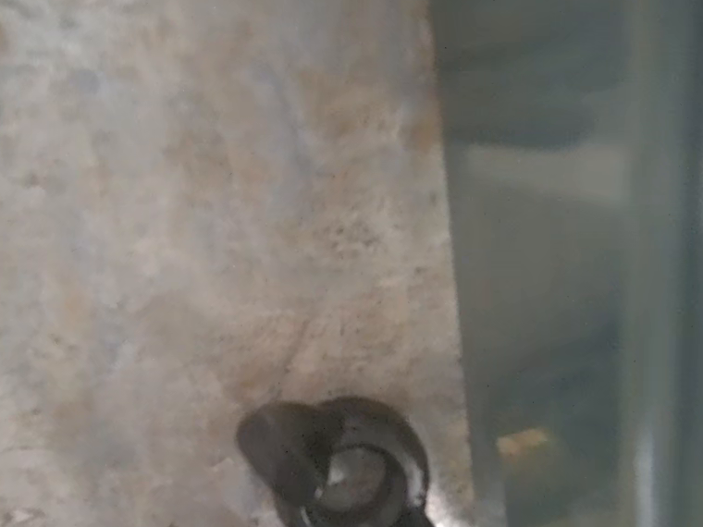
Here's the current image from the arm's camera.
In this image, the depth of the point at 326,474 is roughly 7.2 centimetres.
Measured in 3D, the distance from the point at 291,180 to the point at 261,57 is 1.3 centimetres.
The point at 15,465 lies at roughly 7.4 centimetres from the camera.
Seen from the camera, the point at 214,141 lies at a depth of 7.3 centimetres.
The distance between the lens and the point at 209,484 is 8.0 centimetres.
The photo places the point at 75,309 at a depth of 7.2 centimetres.
